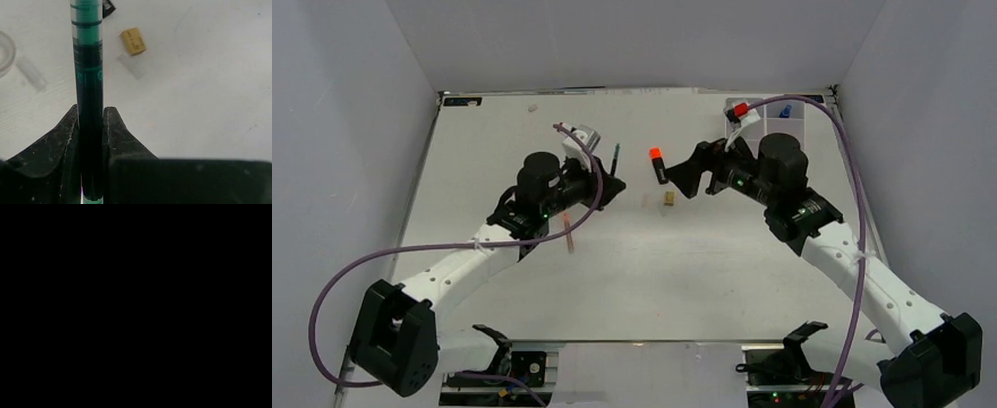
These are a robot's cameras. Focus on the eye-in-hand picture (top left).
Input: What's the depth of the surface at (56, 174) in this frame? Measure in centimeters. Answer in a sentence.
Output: The camera sees the surface at (56, 174) at a depth of 6 cm.
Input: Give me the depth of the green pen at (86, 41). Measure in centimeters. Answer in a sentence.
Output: The camera sees the green pen at (86, 41) at a depth of 9 cm.
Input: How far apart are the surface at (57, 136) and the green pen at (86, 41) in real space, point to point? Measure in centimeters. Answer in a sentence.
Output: As the crow flies, the surface at (57, 136) to the green pen at (86, 41) is 3 cm.
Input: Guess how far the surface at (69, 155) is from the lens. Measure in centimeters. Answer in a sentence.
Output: The picture puts the surface at (69, 155) at a depth of 8 cm.
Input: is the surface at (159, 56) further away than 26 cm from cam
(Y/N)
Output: Y
